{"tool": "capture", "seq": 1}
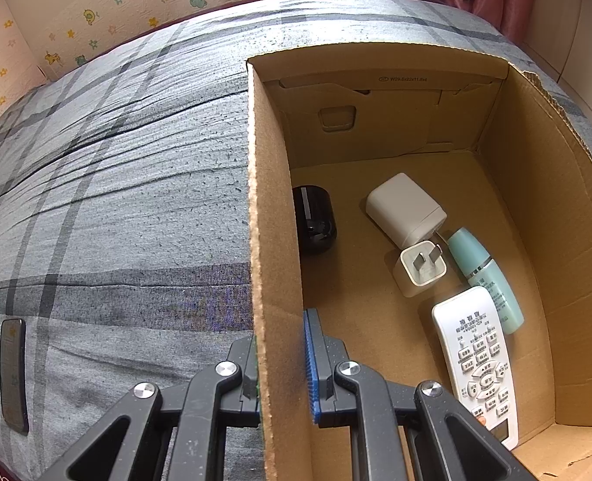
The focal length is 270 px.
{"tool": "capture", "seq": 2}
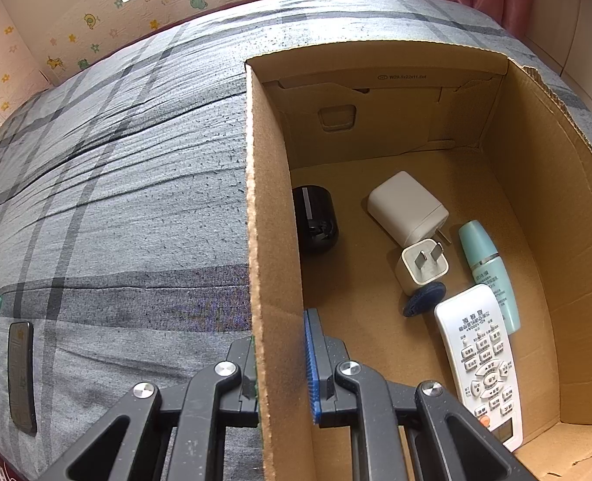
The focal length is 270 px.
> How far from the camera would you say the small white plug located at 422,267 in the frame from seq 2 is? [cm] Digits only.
15.4
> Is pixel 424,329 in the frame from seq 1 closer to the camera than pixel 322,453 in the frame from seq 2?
No
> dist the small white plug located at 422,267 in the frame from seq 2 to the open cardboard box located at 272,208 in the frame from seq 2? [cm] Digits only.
10.4
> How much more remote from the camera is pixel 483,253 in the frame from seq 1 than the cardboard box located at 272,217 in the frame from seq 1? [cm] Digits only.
5.5
